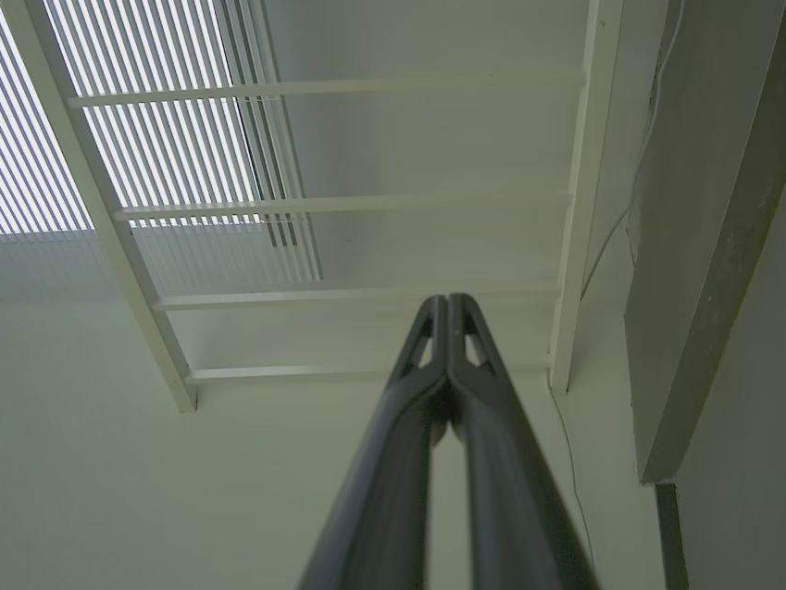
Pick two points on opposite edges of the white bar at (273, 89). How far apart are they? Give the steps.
Actual size ≈ 81.2 cm
Edges: (67, 99), (583, 76)
Size in the image = √((583 - 67)² + (99 - 76)²) = 517 px
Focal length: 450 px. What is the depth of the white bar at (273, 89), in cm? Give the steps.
Depth = focal length · actual size / size in the image = 450 · 81.2 / 517 = 70.7 cm
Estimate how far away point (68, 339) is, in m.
1.084
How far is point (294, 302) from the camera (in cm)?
92.7
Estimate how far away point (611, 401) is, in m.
1.023
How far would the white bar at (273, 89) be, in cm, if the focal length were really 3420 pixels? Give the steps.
Depth = focal length · actual size / size in the image = 3420 · 81.2 / 517 = 537.1 cm
